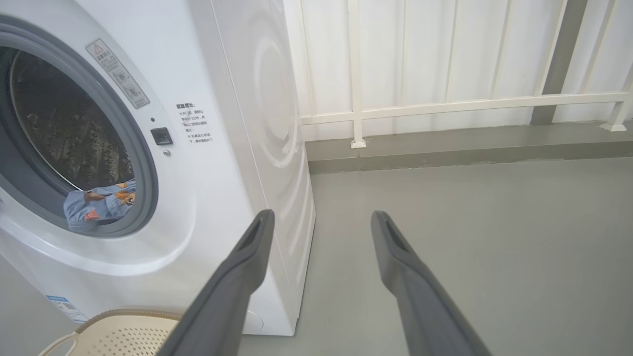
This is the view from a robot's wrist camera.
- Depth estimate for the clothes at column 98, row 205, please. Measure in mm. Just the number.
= 402
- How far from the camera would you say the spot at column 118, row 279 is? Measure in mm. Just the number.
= 454
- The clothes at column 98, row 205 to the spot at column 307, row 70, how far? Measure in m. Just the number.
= 1.011
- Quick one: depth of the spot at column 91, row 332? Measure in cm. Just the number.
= 45.0
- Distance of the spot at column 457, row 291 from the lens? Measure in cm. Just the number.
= 56.9
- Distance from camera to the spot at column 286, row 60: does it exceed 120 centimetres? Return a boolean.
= false
